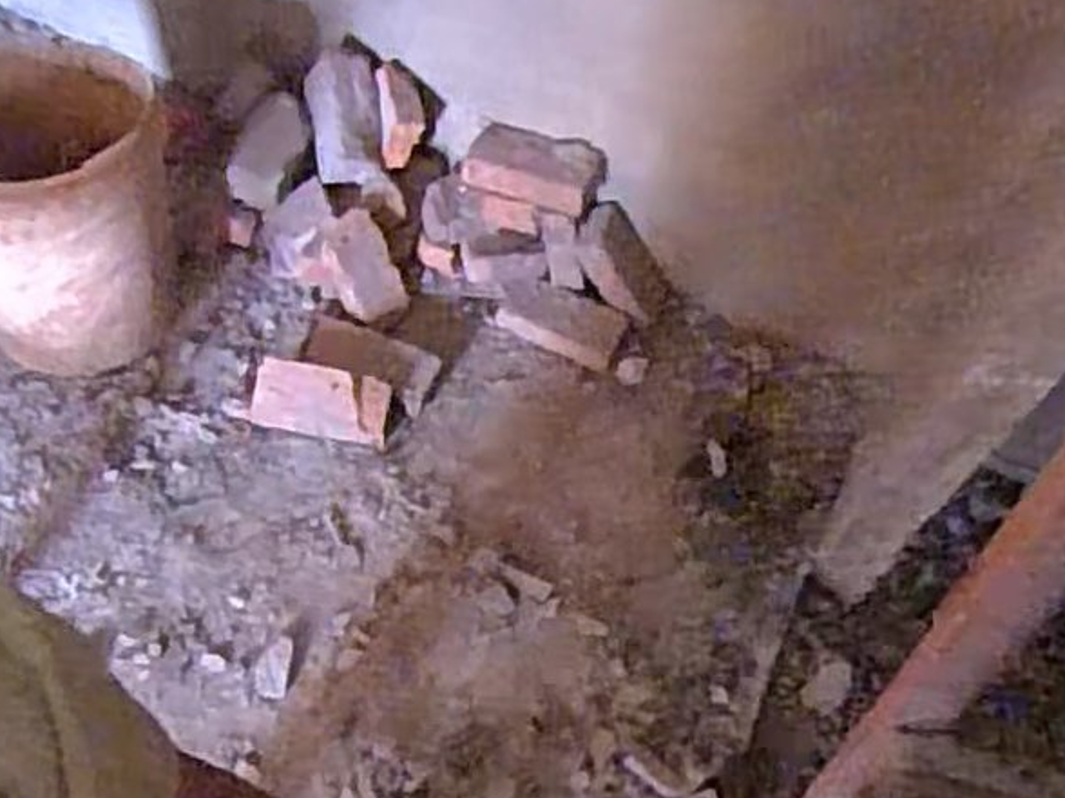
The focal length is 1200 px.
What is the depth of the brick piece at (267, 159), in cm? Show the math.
Edges: (294, 96), (240, 206)
Physical span ≈ 17.1 cm
Apparent span = √((294 − 240)² + (206 − 96)²) = 123 px
Depth = focal length × physical span / apparent span = 1200 × 17.1 / 123 = 166.8 cm
